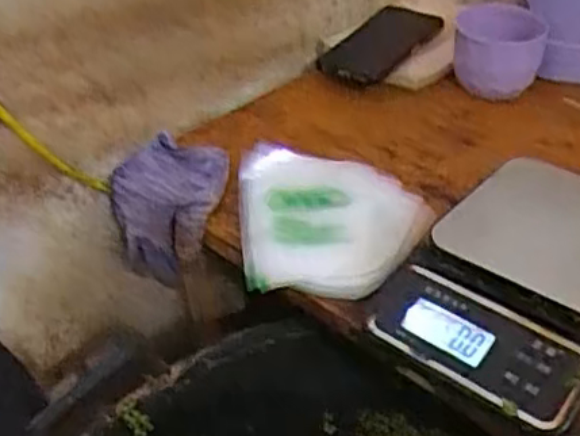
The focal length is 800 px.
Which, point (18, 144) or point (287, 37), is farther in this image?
point (287, 37)

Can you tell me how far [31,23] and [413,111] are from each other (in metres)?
0.36

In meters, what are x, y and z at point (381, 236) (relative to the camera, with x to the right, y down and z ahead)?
(0.071, 0.014, 0.610)

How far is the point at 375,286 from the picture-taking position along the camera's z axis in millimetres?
570

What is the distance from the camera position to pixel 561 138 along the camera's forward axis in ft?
2.44

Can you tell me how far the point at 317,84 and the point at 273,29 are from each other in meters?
0.08

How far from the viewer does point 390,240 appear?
61.0 cm

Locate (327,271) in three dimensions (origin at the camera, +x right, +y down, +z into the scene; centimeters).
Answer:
(2.8, 3.9, 58.7)

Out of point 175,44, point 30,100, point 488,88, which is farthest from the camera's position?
point 488,88

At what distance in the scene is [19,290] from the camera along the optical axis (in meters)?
0.72

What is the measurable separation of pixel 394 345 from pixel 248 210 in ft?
0.57

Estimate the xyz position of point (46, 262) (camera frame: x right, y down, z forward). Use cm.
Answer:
(-21.9, 4.0, 72.8)

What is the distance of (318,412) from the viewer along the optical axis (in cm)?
73.7

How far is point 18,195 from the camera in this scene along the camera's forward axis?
666 millimetres

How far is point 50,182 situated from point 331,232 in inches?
9.54

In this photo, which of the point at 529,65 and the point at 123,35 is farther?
the point at 529,65

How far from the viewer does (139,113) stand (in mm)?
717

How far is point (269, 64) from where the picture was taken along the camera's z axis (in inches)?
32.42

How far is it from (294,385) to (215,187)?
20.1cm

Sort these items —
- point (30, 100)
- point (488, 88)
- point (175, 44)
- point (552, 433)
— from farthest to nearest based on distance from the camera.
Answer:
point (488, 88) → point (175, 44) → point (30, 100) → point (552, 433)

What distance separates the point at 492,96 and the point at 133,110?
0.36 meters

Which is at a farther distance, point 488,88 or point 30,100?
point 488,88

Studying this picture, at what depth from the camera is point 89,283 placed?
75.7cm
